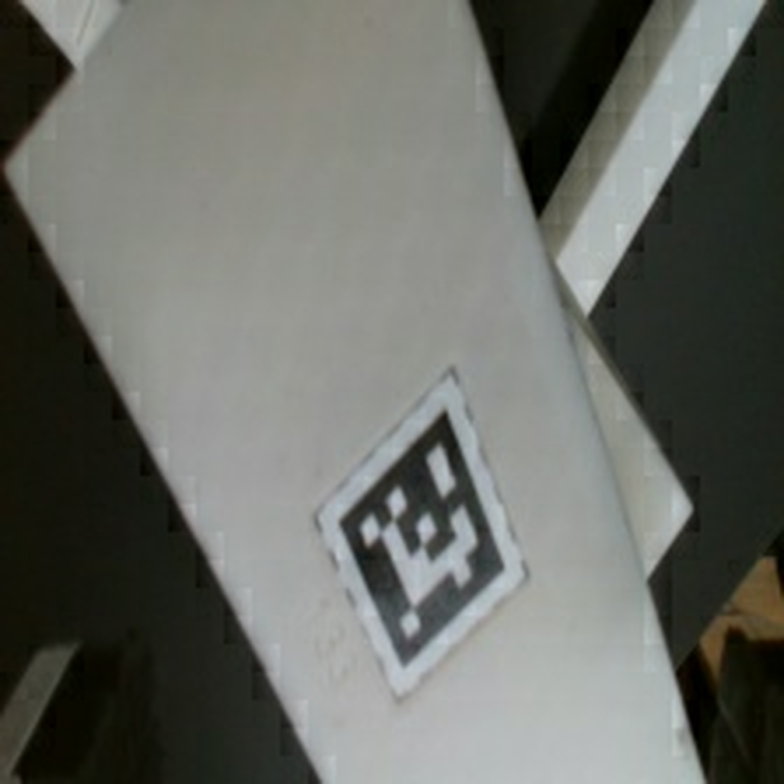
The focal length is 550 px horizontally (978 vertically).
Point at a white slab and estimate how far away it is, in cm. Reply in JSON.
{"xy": [274, 225], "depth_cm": 7.6}
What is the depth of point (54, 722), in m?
0.07
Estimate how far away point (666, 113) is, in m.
0.21
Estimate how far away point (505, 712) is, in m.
0.10
